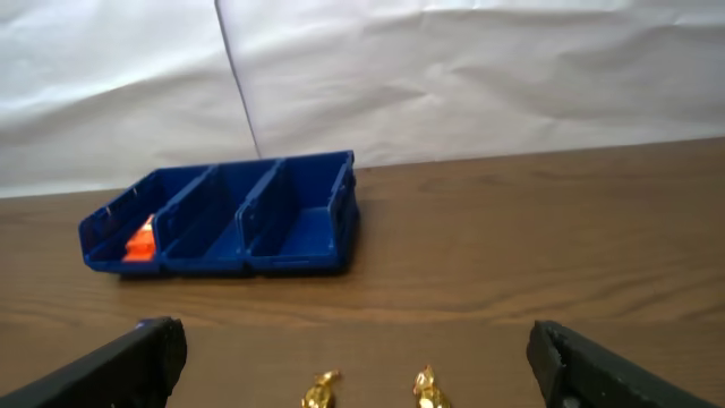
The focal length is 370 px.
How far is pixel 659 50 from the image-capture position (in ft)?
1.532

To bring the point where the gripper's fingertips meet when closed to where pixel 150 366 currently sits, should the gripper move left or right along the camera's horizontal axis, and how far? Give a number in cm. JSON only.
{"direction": "left", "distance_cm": 4.6}

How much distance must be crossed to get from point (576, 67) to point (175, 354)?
1.844 ft

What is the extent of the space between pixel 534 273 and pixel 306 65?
405 millimetres

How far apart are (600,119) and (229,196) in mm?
533

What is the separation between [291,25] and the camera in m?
0.511

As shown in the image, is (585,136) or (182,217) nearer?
(182,217)

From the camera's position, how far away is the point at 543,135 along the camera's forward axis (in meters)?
0.537

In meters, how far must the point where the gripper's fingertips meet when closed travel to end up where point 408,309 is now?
0.249

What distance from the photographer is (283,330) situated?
0.336 m

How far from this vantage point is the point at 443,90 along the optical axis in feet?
1.720

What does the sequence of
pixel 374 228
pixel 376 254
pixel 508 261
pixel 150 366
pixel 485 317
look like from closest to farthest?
1. pixel 150 366
2. pixel 485 317
3. pixel 508 261
4. pixel 376 254
5. pixel 374 228

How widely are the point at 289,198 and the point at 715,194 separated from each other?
0.498 meters

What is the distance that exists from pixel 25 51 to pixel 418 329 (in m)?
0.735

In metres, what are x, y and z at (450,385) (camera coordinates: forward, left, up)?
(0.267, -0.065, -0.129)

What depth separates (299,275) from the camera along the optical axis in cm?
40.1

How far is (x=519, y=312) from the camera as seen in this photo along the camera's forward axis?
31.5 cm

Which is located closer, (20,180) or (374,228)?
(374,228)

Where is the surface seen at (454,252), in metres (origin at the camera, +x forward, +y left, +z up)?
(0.397, -0.101, -0.048)

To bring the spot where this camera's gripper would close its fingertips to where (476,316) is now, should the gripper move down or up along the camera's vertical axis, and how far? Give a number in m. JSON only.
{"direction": "down", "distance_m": 0.063}

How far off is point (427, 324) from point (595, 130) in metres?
0.405

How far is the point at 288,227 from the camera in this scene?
47.1 cm

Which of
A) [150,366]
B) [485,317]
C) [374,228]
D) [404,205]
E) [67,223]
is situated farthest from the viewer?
[67,223]

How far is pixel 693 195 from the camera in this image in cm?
42.2

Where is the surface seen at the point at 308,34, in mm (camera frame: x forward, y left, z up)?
(514, 72, 240)

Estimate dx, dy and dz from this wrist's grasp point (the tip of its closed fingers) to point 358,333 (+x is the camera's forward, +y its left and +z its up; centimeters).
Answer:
(22.2, 0.2, -7.9)

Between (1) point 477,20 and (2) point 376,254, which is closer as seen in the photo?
(2) point 376,254
